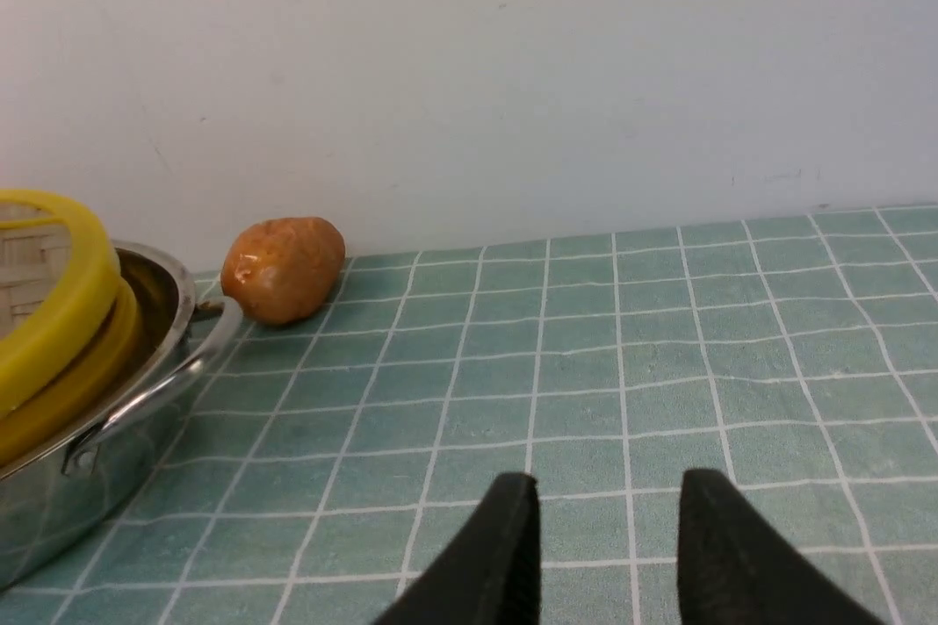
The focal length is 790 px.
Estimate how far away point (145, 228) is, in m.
0.606
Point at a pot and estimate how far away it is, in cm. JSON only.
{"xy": [75, 477], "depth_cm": 34.1}
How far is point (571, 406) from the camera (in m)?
0.422
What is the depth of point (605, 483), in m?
0.369
